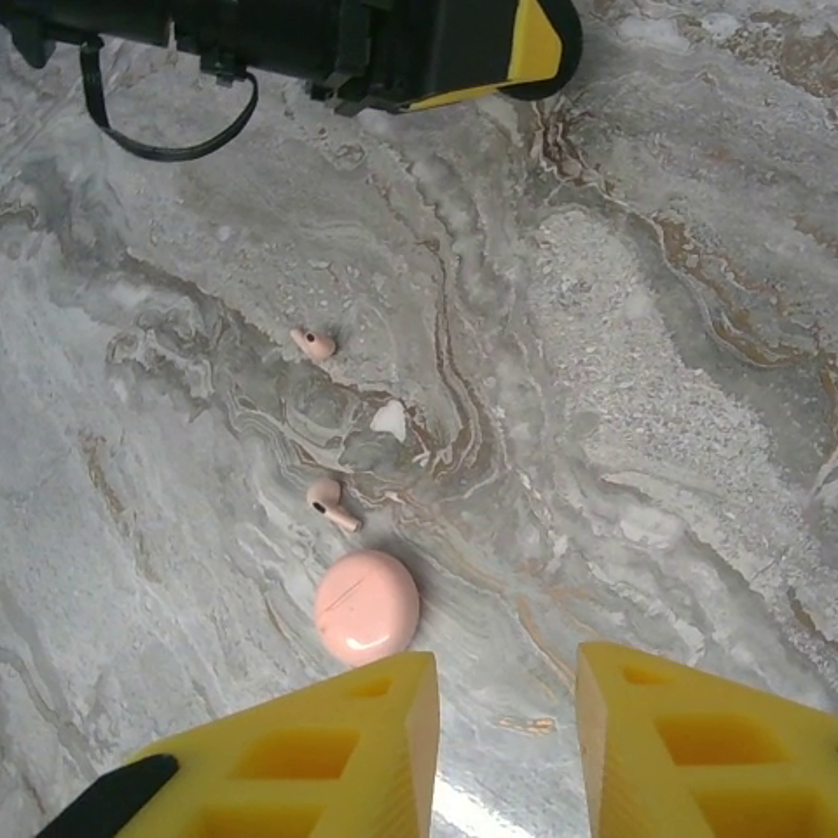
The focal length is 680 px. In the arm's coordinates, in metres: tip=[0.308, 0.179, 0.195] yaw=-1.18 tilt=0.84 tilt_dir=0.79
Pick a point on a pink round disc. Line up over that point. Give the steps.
Pink round disc: pixel (365, 611)
Spot straight below the gripper: (697, 646)
Error right in the picture ≈ -0.132 m
Error up in the picture ≈ 0.014 m
Picture right, in the arm's axes = (cos(yaw), sin(yaw)) = (cos(-1.18), sin(-1.18)) = (0.381, -0.925)
Picture up, in the arm's axes = (-sin(yaw), cos(yaw)) = (0.925, 0.381)
Move = error right × picture right + error up × picture up = -0.132 × (0.381, -0.925) + 0.014 × (0.925, 0.381) = (-0.037, 0.127) m
New position = tip + move = (0.308, 0.179) + (-0.037, 0.127) = (0.271, 0.306) m
Distance to move = √((-0.037)² + 0.127²) = 0.132 m
Already lined up (within 0.02 m)? 0.132 ≥ 0.02, so no
